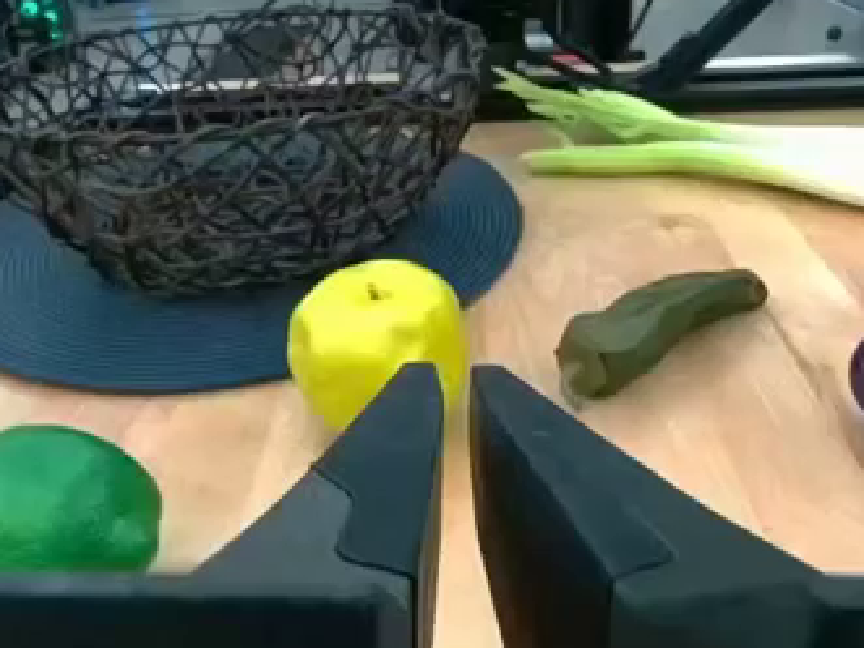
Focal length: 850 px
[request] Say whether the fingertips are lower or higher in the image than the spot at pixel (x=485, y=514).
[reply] higher
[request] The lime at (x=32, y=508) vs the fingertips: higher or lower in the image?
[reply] lower
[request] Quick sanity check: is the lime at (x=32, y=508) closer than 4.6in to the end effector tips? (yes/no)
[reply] no
